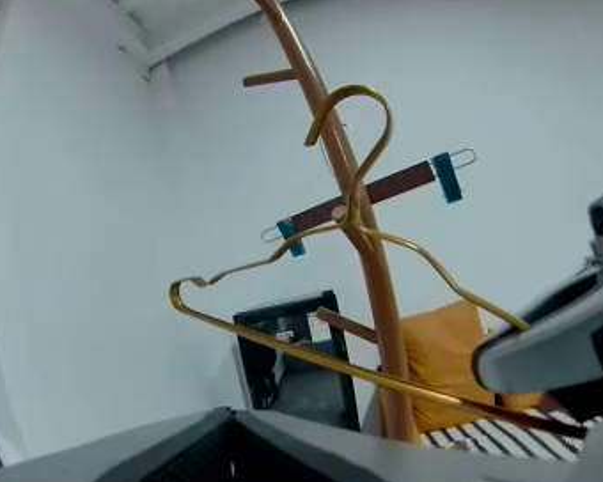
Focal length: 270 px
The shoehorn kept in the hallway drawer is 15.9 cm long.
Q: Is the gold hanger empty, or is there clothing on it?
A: The gold hanger is empty.
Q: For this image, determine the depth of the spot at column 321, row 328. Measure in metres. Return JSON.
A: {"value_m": 0.937}
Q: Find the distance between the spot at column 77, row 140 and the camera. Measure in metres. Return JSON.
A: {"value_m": 0.779}
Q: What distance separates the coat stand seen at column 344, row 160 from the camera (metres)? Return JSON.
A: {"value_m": 0.361}
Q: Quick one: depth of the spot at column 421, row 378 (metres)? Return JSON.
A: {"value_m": 1.062}
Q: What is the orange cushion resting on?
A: The orange cushion is resting on a black-and-white striped fabric.
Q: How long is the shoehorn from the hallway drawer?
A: 15.9 cm
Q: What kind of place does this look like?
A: Indoors, in a room with plain pale walls
